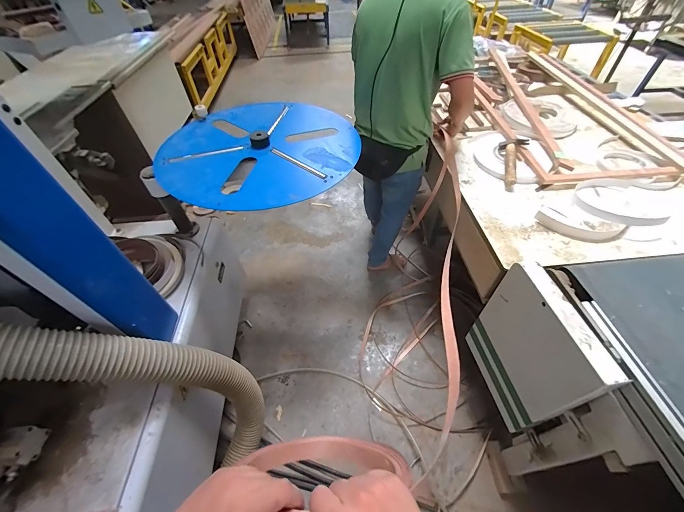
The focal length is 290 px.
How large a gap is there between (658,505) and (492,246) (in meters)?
1.053

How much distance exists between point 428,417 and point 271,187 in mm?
1200

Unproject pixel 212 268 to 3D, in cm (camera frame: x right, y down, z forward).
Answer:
(-53.5, 5.0, 120.4)

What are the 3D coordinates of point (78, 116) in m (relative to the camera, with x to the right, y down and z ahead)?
(-1.292, -0.682, 1.427)

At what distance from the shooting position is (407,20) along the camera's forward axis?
932 millimetres

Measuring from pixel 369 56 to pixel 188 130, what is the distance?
29.24 inches

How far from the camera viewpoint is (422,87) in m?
1.046

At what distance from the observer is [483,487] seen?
47.18 inches

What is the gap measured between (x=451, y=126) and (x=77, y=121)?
1801 millimetres

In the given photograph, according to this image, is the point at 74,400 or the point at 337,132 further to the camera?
the point at 337,132

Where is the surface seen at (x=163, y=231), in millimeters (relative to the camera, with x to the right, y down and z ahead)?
(-803, -112, 1314)

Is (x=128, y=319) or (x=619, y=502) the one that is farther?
(x=619, y=502)

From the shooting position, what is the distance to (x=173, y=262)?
1.074m

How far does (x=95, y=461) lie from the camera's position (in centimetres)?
74.4

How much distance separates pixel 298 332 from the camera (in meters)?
1.646

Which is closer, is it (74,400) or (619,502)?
(74,400)

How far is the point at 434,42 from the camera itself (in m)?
0.950

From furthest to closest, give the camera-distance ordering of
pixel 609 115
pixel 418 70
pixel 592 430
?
pixel 609 115
pixel 418 70
pixel 592 430

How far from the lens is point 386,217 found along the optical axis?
156.6 centimetres

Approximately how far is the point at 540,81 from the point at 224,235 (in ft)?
6.809

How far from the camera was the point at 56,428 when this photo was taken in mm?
780

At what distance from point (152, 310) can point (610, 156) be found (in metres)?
1.847

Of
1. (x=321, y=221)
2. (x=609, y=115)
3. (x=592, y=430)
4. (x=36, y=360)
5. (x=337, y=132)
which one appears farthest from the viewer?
(x=321, y=221)
